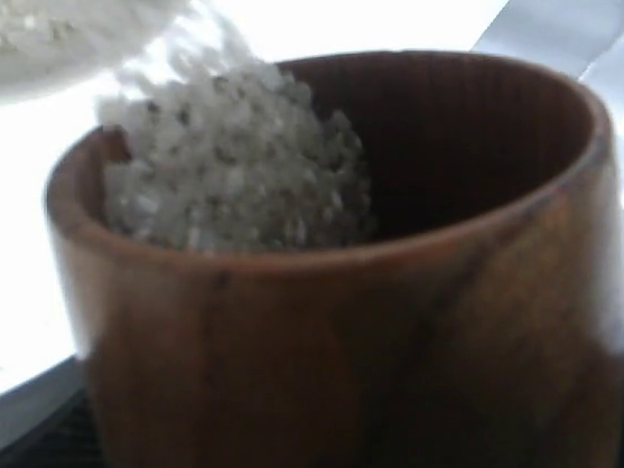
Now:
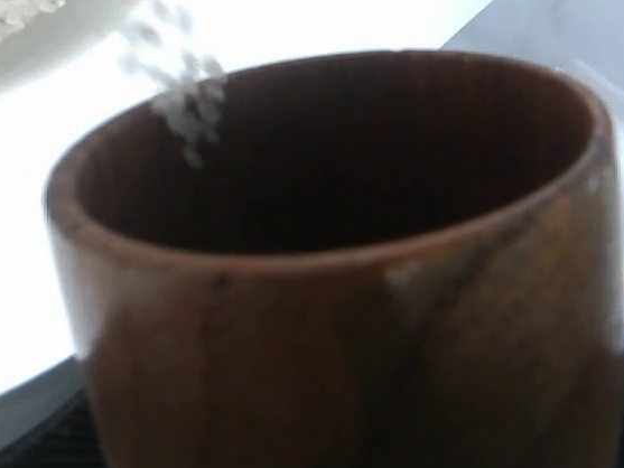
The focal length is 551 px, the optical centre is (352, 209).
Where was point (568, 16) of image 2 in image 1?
out of view
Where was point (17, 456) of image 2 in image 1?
on the gripper
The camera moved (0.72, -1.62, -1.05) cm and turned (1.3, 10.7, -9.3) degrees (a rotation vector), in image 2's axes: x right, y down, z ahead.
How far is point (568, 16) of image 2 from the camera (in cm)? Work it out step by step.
Same point in image 1: out of view, so can't triangulate
Estimated depth ≈ 83.3 cm
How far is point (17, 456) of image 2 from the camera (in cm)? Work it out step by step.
Same point in image 1: it moves with the camera, so can't triangulate
Estimated depth ≈ 6.5 cm
